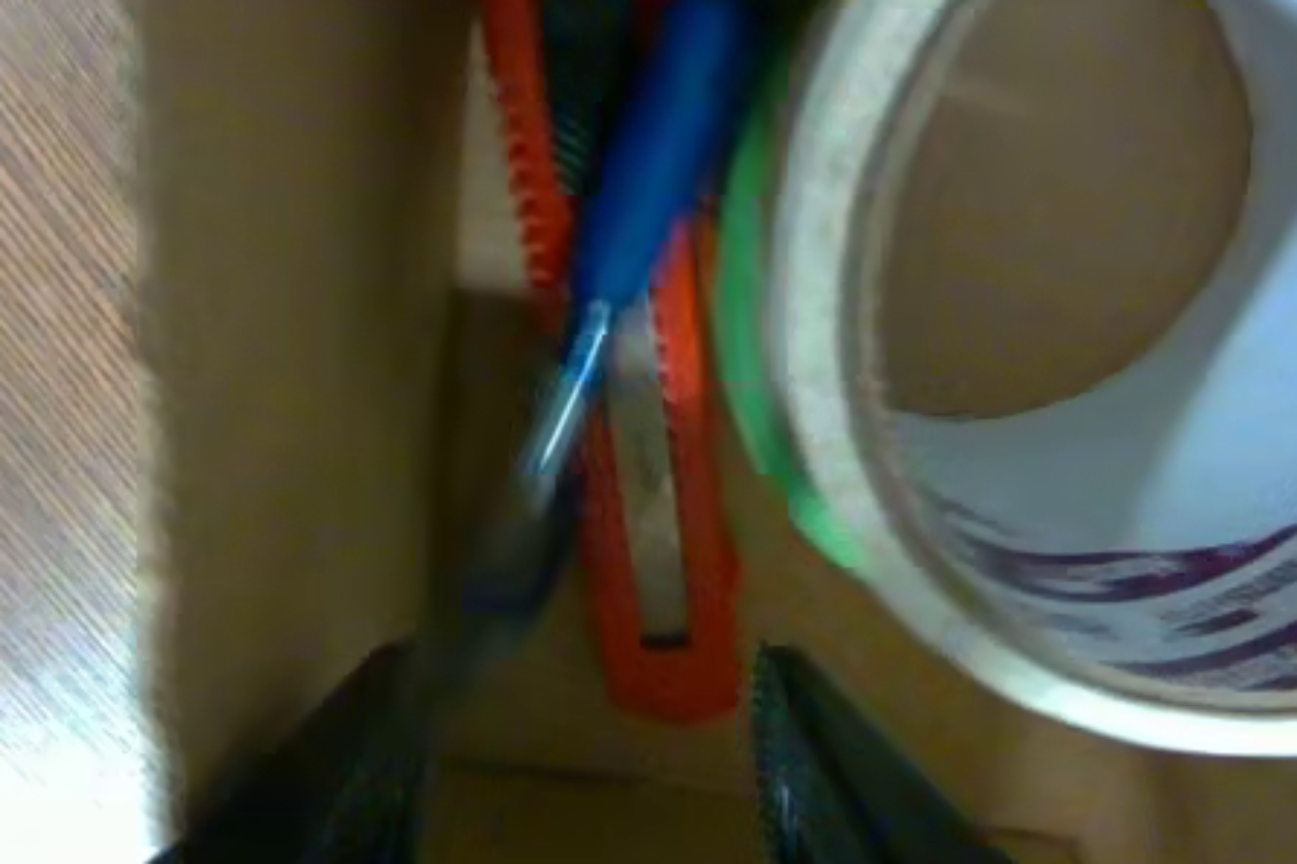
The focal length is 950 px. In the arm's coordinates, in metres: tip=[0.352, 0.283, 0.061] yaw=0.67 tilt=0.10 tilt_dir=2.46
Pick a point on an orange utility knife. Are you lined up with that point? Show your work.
Orange utility knife: at (661, 522)
Going straight down, the gripper lands at: (603, 435)
Error right in the image ~ 0.010 m
Error up in the image ~ -0.017 m
Image right, in the arm's axes = (cos(yaw), sin(yaw)) = (cos(0.67), sin(0.67)) = (0.784, 0.621)
Image up, in the arm's axes = (-sin(yaw), cos(yaw)) = (-0.621, 0.784)
Move = error right * image right + error up * image up = 0.010 * (0.784, 0.621) + (-0.017) * (-0.621, 0.784) = (0.018, -0.007) m
Goal = tip + move = (0.352, 0.283) + (0.018, -0.007) = (0.370, 0.276) m
Length of the move = sqrt(0.018**2 + (-0.007)**2) = 0.019 m
Lined up (within 0.02 m)? 0.019 < 0.02, so yes
